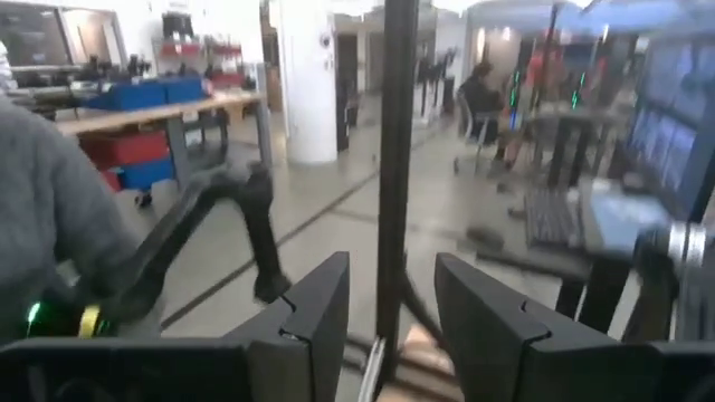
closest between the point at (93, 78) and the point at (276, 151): The point at (93, 78)
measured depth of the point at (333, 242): 304 cm
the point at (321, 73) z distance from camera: 462 cm
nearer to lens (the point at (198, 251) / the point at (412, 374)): The point at (412, 374)
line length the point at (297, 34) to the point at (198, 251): 294 cm
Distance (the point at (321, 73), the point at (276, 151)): 122 cm
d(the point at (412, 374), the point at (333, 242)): 236 cm
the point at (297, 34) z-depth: 439 cm
